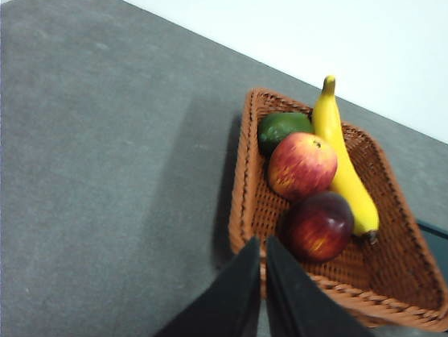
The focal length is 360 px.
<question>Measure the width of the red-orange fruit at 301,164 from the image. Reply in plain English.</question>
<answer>That'd be about 67 mm.</answer>
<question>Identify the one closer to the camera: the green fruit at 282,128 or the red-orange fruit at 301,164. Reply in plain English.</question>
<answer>The red-orange fruit is closer.</answer>
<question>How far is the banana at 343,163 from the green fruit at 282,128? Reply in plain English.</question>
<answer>It's about 81 mm.</answer>
